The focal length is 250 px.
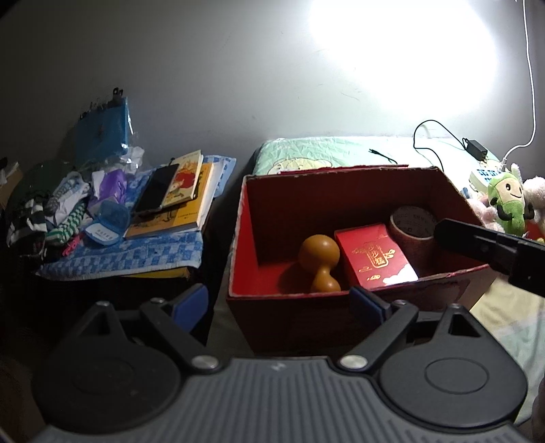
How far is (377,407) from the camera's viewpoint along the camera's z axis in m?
0.04

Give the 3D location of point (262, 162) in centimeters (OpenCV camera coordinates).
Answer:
(-4.9, -16.4, 63.5)

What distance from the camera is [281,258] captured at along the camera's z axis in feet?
1.29

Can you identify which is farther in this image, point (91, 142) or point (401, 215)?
point (91, 142)

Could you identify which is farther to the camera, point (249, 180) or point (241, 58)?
point (241, 58)

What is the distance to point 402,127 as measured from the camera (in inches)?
26.97

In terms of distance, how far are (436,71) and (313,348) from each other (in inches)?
31.03

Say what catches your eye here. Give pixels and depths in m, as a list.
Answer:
- red cardboard box (340, 307): 0.208 m
- phone (156, 191): 0.537 m
- blue checked cloth (136, 256): 0.444 m

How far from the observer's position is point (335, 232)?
36.4 centimetres

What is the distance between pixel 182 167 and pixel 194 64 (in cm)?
30.9

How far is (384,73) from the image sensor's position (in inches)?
22.88

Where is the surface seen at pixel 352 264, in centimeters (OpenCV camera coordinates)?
(9.2, 4.9, 31.6)

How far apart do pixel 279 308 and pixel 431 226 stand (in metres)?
0.29

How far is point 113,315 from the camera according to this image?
0.08m

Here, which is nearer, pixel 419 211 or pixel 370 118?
pixel 419 211

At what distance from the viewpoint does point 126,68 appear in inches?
22.16

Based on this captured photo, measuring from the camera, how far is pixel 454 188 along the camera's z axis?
28.8 centimetres

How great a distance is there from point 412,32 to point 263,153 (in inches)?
22.53
